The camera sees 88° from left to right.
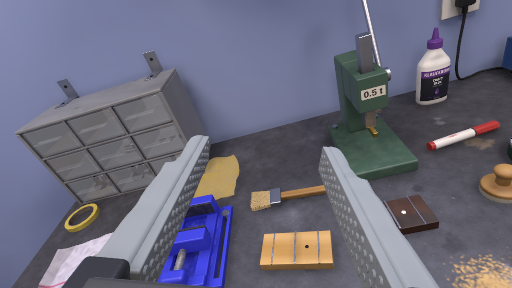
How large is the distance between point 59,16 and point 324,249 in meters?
0.750

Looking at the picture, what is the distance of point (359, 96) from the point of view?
45.4 centimetres

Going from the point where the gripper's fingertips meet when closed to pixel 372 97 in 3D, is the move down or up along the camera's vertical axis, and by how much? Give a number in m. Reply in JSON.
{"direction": "up", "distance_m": 0.085}

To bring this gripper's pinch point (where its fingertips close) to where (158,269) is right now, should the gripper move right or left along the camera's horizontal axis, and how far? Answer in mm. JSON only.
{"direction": "left", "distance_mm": 37}

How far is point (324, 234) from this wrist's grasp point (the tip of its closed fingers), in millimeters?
307

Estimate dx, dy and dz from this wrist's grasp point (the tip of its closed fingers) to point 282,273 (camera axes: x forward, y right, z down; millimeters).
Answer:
(240, 35, 191)

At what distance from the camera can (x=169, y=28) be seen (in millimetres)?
638

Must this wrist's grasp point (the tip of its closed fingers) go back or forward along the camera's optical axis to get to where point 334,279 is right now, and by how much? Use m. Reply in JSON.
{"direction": "forward", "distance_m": 0.211}

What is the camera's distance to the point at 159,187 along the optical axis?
10.9 centimetres

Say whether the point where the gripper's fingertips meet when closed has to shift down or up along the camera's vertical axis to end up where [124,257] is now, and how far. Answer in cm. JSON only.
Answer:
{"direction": "down", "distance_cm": 2.6}

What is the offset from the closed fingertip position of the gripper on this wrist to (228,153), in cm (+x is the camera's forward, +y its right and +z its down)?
(55.9, -8.0, 2.0)

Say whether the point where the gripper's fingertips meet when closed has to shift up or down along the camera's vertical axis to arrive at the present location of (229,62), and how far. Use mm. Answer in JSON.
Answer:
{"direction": "up", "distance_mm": 214}

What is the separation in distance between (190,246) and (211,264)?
0.046 meters

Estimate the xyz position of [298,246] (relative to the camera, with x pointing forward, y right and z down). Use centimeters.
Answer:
(41.9, 6.6, 16.0)

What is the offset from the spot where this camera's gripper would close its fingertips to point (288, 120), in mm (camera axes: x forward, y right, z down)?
(614, 89, -74)

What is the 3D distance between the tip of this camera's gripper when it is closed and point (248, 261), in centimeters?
33.2

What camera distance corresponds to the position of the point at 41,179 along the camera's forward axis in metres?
0.881

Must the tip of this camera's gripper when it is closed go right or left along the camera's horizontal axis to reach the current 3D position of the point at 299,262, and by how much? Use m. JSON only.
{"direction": "right", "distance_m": 0.059}

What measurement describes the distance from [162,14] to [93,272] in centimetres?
67.0

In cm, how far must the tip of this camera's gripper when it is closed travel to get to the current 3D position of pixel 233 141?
60.8
